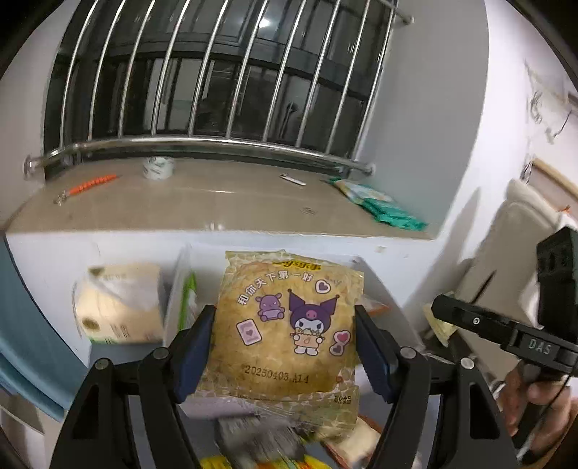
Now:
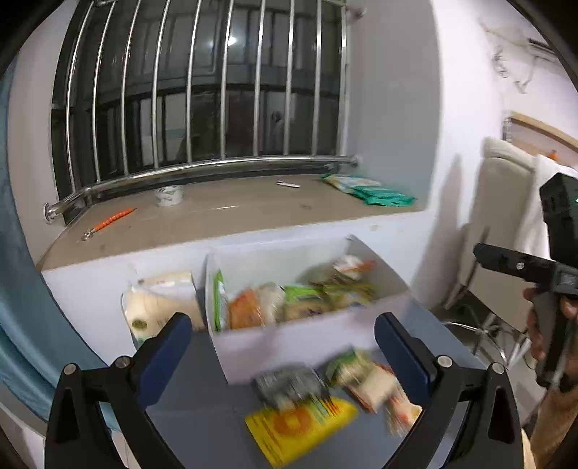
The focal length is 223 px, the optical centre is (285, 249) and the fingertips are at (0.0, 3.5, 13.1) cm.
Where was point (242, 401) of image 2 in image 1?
[199, 440]
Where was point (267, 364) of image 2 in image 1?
[234, 405]
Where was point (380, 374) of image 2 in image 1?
[363, 431]
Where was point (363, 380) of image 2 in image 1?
[344, 438]
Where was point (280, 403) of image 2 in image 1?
[246, 466]
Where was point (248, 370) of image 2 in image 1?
[211, 408]
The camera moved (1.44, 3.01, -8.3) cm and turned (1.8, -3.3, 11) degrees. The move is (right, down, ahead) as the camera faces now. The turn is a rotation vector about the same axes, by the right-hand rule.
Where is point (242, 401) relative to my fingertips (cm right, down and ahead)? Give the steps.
In image 1: (199, 440)
Lens distortion: too large to triangulate
Depth ≈ 25.4 cm
Right of the camera ≈ -6.0 cm
Down from the camera ≈ 21.3 cm
Offset = (right, down, depth) - fingertips = (-6.0, 21.3, 25.4) - (0.0, 3.5, 13.1) = (-6.0, 17.8, 12.3) cm
If I closed now, would that point be between the fingertips? no
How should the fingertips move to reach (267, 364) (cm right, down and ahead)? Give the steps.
In image 1: (234, 405)
Lens distortion: too large to triangulate
Depth ≈ 26.9 cm
Right of the camera ≈ -2.4 cm
Down from the camera ≈ 15.4 cm
Offset = (right, down, depth) - fingertips = (-2.4, 15.4, 26.9) - (0.0, 3.5, 13.1) = (-2.4, 11.9, 13.8) cm
If I closed now, would that point be between the fingertips? no
